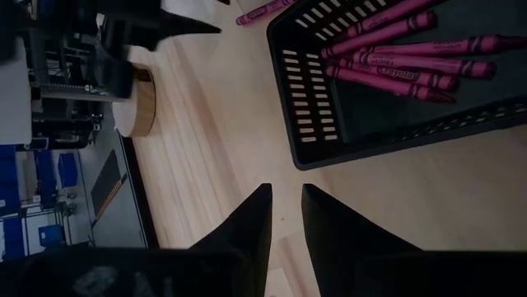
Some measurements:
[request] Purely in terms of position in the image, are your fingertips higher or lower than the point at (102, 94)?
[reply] lower
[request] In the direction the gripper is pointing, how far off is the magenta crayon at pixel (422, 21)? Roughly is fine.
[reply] 9 cm
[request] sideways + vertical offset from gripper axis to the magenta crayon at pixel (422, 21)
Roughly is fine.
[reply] 9 cm to the right, 8 cm up
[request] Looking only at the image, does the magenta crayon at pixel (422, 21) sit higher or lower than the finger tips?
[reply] higher
